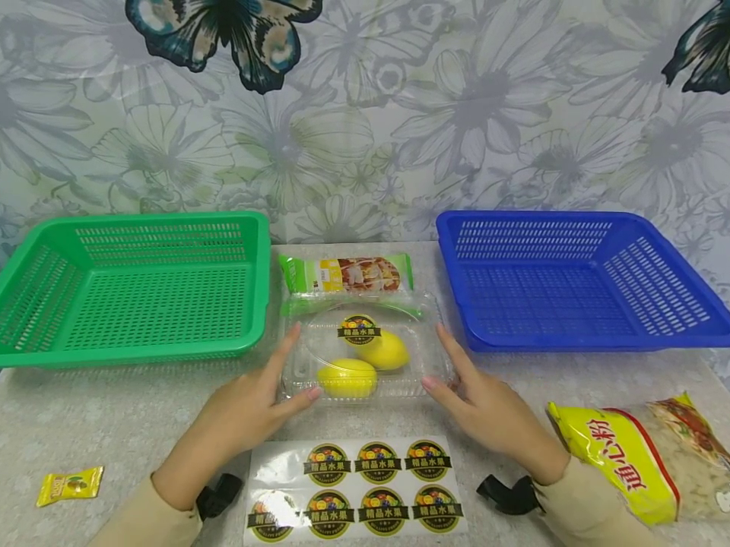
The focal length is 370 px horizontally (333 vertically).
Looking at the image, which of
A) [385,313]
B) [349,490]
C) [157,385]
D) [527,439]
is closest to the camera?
[527,439]

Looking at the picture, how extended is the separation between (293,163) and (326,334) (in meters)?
0.289

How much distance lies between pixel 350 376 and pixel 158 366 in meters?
0.268

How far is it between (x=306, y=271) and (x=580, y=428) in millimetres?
418

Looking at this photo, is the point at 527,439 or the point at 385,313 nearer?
the point at 527,439

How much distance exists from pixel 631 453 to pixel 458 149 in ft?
1.512

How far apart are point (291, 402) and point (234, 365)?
0.506ft

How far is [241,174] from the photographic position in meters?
0.550

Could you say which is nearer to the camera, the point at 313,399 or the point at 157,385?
the point at 313,399

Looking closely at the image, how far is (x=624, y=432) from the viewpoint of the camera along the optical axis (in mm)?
445

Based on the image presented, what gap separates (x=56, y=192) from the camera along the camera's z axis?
51.7cm

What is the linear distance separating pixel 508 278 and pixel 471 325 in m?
0.139

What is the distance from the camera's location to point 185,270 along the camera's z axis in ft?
1.931

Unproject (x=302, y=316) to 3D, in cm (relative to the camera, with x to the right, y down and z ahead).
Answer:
(-9.5, 7.3, 54.3)

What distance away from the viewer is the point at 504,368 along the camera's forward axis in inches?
21.13

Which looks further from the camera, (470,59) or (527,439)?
(470,59)

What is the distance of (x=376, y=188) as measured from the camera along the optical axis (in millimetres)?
578

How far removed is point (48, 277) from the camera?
0.500 metres

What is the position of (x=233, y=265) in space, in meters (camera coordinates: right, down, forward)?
(-0.224, -0.015, 0.607)

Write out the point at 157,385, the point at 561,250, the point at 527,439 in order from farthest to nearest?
the point at 561,250
the point at 157,385
the point at 527,439

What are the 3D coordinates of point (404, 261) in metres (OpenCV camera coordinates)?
(0.067, -0.022, 0.629)

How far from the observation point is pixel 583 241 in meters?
0.658

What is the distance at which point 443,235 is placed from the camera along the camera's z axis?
56.2 cm
